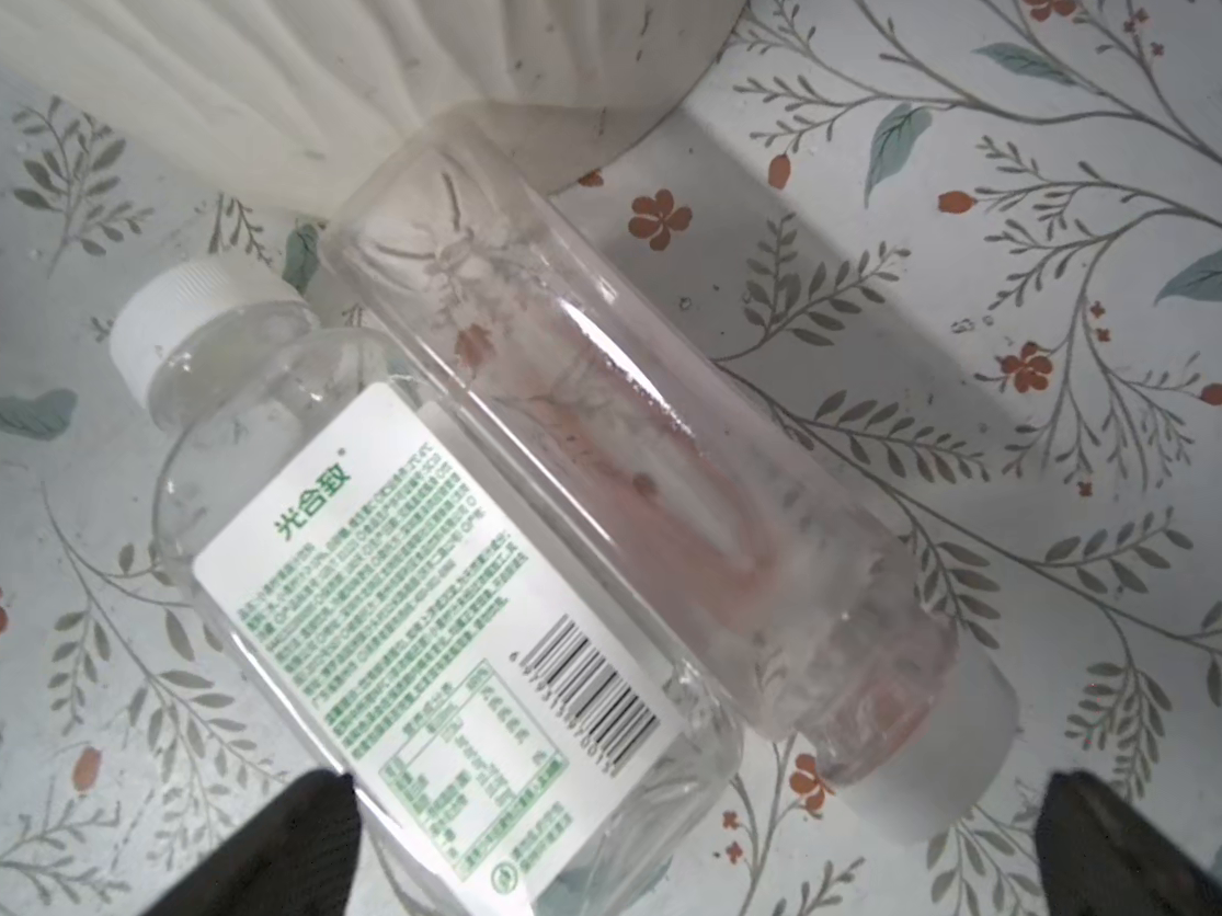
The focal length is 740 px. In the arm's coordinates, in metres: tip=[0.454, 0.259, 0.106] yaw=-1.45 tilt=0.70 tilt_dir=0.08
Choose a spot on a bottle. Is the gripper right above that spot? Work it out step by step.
Bottle: pixel (529, 732)
Where the gripper would land: (702, 737)
Error right in the image ~ -0.034 m
Error up in the image ~ 0.000 m
Image right, in the arm's axes = (cos(yaw), sin(yaw)) = (cos(-1.45), sin(-1.45)) = (0.121, -0.993)
Image up, in the arm's axes = (-sin(yaw), cos(yaw)) = (0.993, 0.121)
Move = error right * image right + error up * image up = -0.034 * (0.121, -0.993) + 0.000 * (0.993, 0.121) = (-0.004, 0.034) m
New position = tip + move = (0.454, 0.259) + (-0.004, 0.034) = (0.450, 0.293) m
Length of the move = sqrt((-0.004)**2 + 0.034**2) = 0.034 m
Lined up (within 0.02 m)? 0.034 >= 0.02, so no
